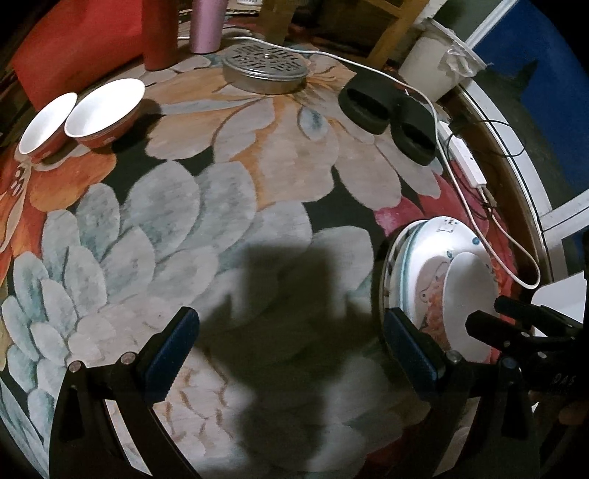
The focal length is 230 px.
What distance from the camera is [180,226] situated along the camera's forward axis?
0.617 feet

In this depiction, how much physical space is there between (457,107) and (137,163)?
2.798 feet

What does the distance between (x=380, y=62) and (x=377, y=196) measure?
44.6 centimetres

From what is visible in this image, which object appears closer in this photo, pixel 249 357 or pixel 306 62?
pixel 249 357

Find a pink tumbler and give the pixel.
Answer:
(206, 24)

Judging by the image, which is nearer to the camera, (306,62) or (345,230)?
(345,230)

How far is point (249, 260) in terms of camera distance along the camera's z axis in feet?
0.649

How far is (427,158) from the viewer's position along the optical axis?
322 millimetres

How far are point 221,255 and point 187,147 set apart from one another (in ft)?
0.431

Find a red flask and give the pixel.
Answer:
[159,33]

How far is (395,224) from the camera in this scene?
0.870ft

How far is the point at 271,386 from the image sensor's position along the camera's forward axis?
16.7 cm

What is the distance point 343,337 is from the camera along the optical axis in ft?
0.653

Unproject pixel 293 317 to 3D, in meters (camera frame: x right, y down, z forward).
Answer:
(0.000, 0.063, 0.193)

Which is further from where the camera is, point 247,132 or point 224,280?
point 247,132

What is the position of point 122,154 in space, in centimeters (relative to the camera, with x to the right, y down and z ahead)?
(-19.3, -10.3, 18.8)

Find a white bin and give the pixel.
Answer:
(437, 62)

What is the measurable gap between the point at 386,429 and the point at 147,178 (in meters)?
0.369

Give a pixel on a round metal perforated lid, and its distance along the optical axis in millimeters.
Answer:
(265, 68), 247 millimeters

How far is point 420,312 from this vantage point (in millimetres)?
201

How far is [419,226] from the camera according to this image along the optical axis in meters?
0.203
